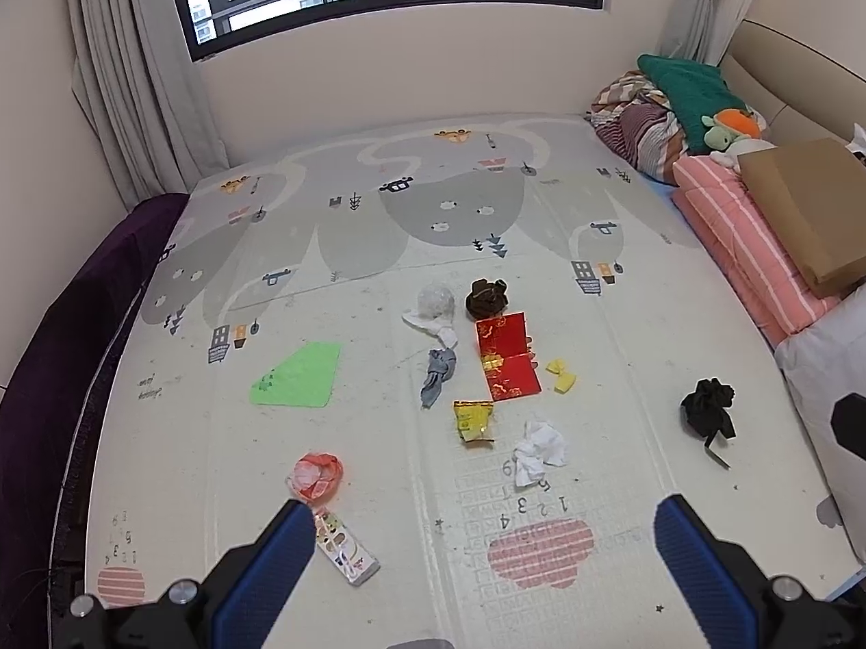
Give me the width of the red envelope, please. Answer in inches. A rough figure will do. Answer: 4 inches
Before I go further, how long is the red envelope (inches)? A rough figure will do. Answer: 6 inches.
